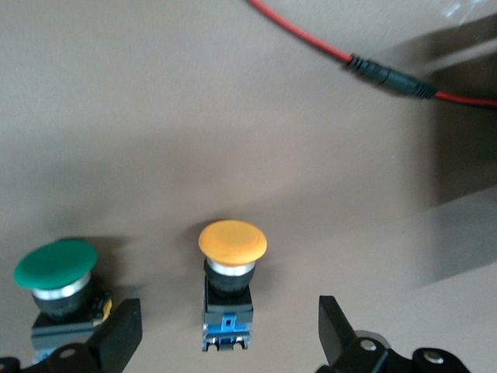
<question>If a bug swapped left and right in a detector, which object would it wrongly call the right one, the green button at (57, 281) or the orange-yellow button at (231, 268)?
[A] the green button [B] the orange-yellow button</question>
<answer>[A]</answer>
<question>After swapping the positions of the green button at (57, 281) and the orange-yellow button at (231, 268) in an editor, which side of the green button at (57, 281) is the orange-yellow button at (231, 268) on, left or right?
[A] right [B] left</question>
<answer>[B]</answer>
